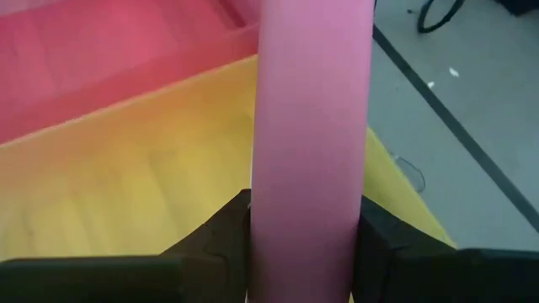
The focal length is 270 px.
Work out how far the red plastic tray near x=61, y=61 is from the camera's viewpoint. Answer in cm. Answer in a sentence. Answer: The red plastic tray near x=61, y=61 appears at a camera distance of 24.7 centimetres.
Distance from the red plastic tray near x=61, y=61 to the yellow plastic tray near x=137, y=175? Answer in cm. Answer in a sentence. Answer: The segment joining the yellow plastic tray near x=137, y=175 and the red plastic tray near x=61, y=61 has a length of 14.0 centimetres.
